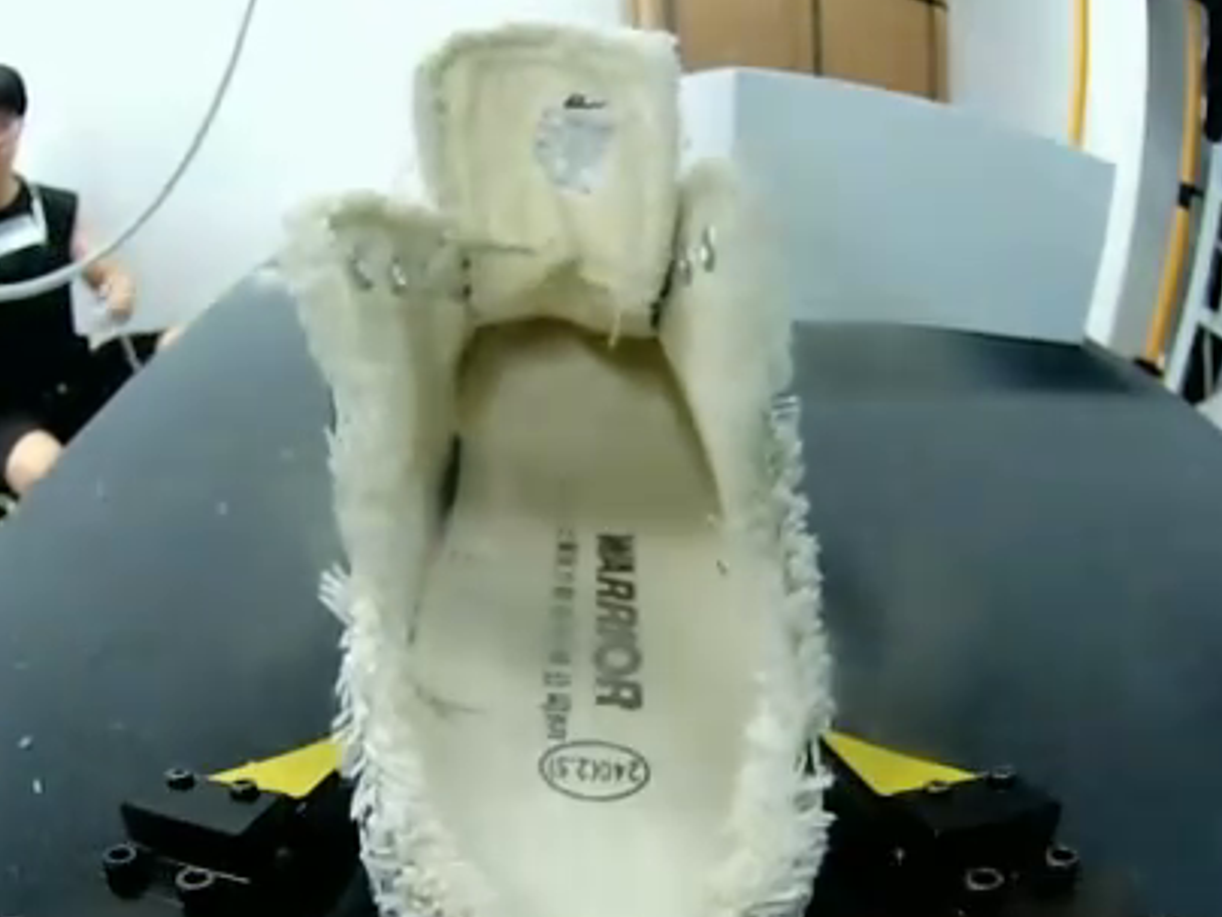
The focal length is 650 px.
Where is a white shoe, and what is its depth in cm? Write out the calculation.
Position in the image: (585, 700)
Endpoints: (349, 563), (802, 507)
Span in pixels = sqrt((802 - 349)^2 + (563 - 507)^2) = 456 px
True span: about 6.8 cm
Distance from the camera = focal length * true span / span in pixels = 650 * 6.8 / 456 = 9.7 cm
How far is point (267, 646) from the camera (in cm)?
14.8
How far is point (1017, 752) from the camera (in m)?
0.12
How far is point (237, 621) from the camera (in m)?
0.15
